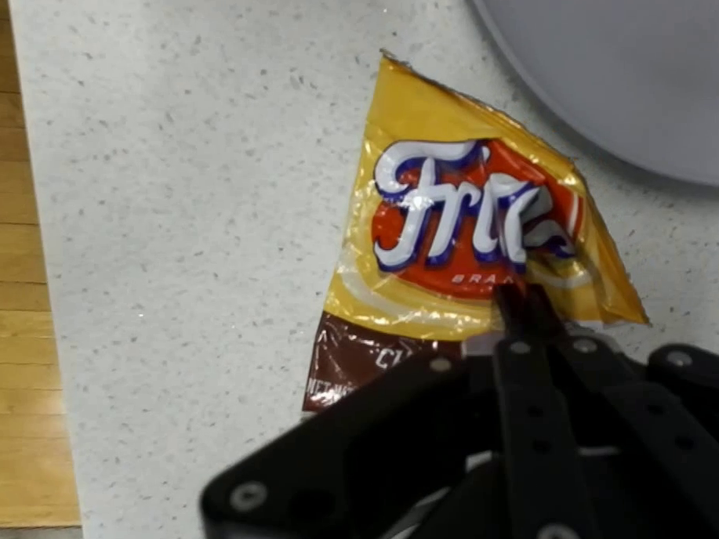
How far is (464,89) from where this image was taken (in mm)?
215

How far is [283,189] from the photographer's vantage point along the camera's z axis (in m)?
0.228

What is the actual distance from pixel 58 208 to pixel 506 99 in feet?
0.579

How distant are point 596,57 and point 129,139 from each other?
17.6 cm

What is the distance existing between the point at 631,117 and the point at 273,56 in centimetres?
13.7

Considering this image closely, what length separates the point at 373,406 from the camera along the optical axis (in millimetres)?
105

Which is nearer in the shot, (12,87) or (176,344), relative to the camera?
(176,344)

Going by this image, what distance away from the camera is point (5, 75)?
40.42 inches

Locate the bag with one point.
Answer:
(433, 220)

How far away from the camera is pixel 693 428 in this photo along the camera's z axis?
86 millimetres

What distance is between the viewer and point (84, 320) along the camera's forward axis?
0.246 meters

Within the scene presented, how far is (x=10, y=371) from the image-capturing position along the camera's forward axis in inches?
48.32

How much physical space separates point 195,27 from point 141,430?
0.562 ft

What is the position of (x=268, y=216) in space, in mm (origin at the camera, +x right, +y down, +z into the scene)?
(-36, -21, 232)

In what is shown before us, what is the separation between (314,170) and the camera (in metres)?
0.226

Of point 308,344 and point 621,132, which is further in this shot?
point 308,344

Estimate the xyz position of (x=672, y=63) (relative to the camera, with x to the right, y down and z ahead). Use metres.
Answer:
(0.120, -0.079, 0.208)

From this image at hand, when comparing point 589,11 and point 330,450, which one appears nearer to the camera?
point 330,450
